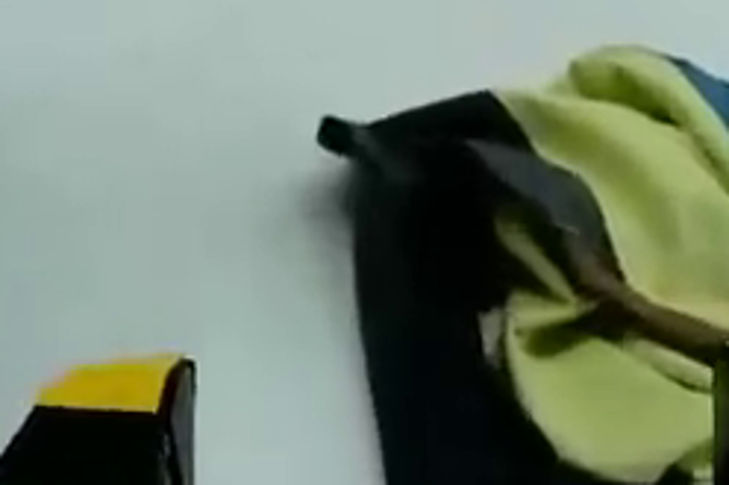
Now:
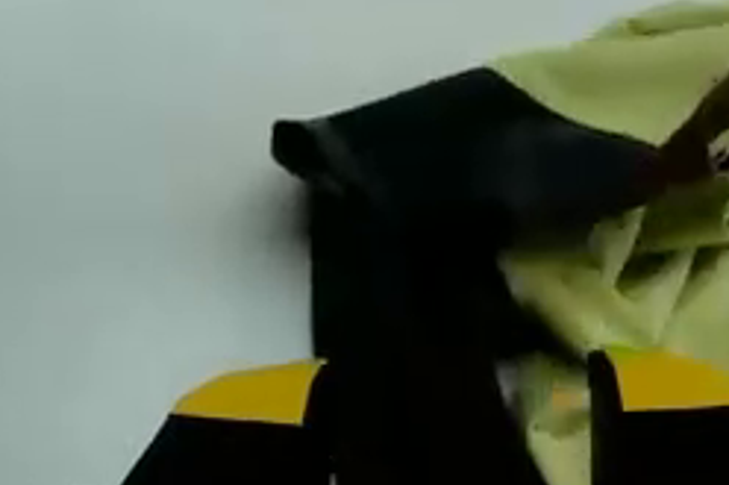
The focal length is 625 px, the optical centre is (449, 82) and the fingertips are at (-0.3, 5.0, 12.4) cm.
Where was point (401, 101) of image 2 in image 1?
[423, 111]
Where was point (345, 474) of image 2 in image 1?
[379, 398]
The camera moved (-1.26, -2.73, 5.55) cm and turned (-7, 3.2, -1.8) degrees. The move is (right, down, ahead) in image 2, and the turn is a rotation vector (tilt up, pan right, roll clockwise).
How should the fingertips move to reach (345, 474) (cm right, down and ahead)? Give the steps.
In image 1: (379, 398)
Lens distortion: too large to triangulate
Estimated depth ≈ 14.2 cm
Right of the camera ≈ -2.8 cm
Down from the camera ≈ 10.5 cm
Offset = (right, down, depth) − fingertips = (-2.8, 10.5, 14.2) − (-0.3, 5.0, 12.4) = (-2.5, 5.5, 1.8) cm
Is that point where the fingertips would close? no
